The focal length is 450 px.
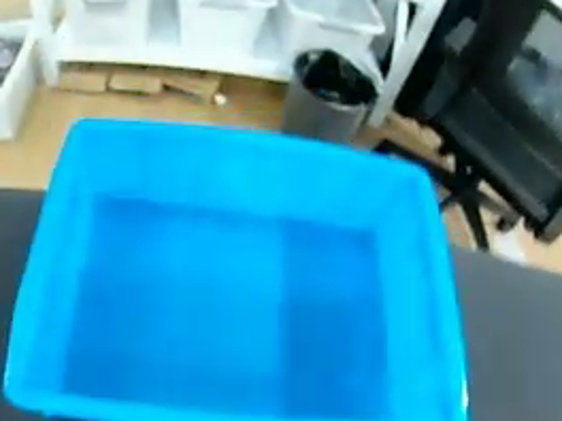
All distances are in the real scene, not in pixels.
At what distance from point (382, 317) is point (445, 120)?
888 millimetres

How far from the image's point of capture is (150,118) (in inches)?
53.65

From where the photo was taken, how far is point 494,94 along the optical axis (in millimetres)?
955

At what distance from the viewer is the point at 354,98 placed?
1.332 metres

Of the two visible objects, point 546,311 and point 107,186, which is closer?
point 107,186

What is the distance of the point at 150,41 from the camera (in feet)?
4.315

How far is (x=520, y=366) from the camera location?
0.322 meters

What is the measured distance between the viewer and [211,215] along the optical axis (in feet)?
1.011

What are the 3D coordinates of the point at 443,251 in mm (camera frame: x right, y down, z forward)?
(99, 20, 259)

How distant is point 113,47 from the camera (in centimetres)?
128.8

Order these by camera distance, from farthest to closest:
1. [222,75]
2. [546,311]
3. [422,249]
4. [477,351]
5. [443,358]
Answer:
[222,75] > [546,311] > [477,351] > [422,249] > [443,358]

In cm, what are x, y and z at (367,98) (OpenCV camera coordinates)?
(26.2, -33.3, 129.0)

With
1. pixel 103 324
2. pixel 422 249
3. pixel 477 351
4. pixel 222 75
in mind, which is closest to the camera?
pixel 103 324

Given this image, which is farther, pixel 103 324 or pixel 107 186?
pixel 107 186

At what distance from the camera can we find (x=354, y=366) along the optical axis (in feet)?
0.903

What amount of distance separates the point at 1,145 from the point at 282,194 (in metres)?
1.237

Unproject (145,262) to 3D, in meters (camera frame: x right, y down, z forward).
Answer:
(-0.086, 0.032, 0.276)

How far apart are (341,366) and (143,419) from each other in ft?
0.483

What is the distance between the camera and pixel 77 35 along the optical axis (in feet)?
4.038

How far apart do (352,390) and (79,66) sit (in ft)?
4.701

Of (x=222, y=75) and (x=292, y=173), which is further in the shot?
(x=222, y=75)

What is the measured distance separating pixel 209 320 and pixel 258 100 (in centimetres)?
132.2

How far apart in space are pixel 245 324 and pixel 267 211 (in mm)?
83
